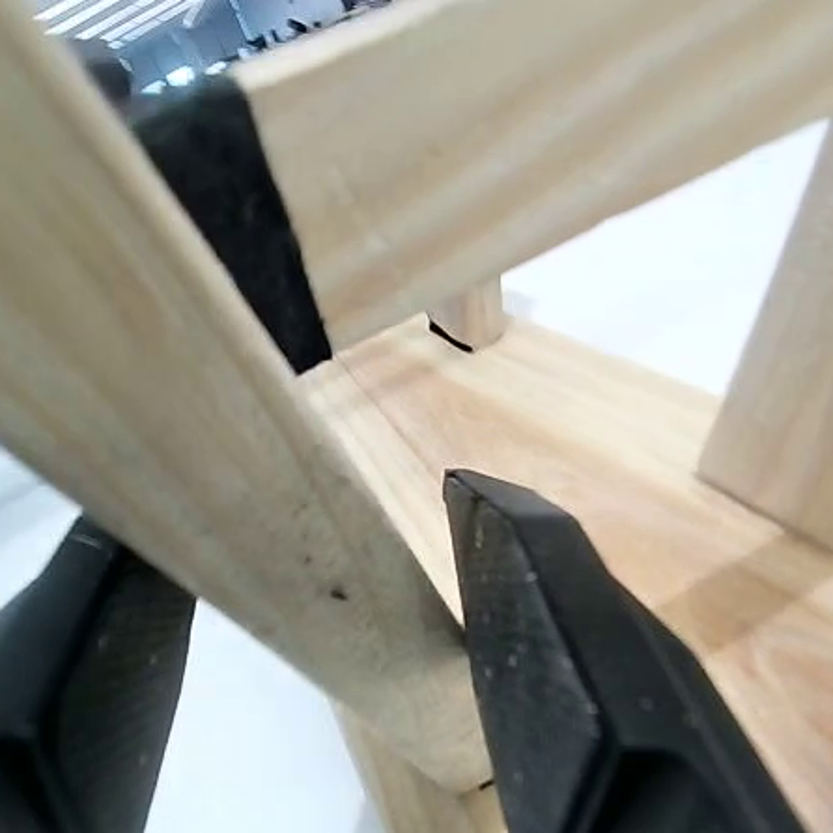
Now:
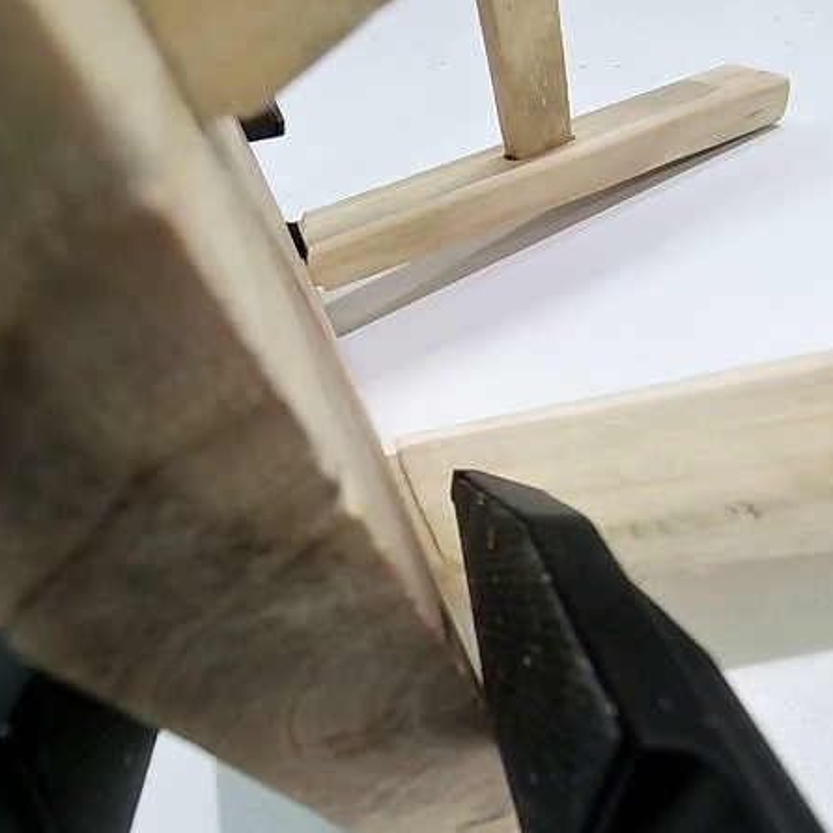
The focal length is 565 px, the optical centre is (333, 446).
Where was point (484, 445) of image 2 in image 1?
hidden
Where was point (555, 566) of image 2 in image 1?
on the gripper
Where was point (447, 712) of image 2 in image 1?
on the gripper
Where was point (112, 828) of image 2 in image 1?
on the gripper
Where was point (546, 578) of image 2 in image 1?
on the gripper
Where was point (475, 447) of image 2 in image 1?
hidden
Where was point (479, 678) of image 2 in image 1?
on the gripper
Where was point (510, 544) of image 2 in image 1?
on the gripper
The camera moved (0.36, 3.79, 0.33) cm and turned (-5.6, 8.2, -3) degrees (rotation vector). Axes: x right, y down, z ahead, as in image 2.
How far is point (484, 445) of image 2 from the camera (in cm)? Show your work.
In image 1: hidden, so can't triangulate
Depth by eye ~ 15.1 cm
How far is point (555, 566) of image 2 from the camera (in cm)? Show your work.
In image 1: it moves with the camera, so can't triangulate
Depth by eye ~ 6.6 cm
